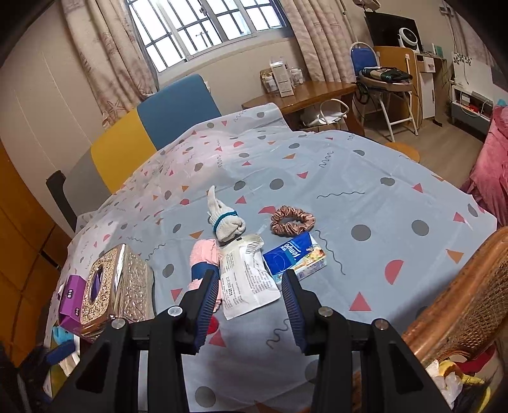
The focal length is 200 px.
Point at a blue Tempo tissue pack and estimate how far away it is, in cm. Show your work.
Location: (300, 254)
Edges: (270, 273), (319, 246)
Size in the image = sqrt((319 - 270)^2 + (273 - 246)^2) = 56 px
Real size: about 7.3 cm
Distance = focal length * real size / size in the image = 200 * 7.3 / 56 = 26.1 cm
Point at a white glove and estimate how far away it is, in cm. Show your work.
Location: (231, 225)
Edges: (210, 223), (230, 207)
Size in the image = sqrt((230 - 210)^2 + (223 - 207)^2) = 26 px
Real size: about 4.6 cm
Distance = focal length * real size / size in the image = 200 * 4.6 / 26 = 35.4 cm
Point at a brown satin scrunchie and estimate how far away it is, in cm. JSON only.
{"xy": [293, 228], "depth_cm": 29.3}
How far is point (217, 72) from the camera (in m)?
0.994
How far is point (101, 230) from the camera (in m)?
0.619
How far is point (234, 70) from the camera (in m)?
1.007
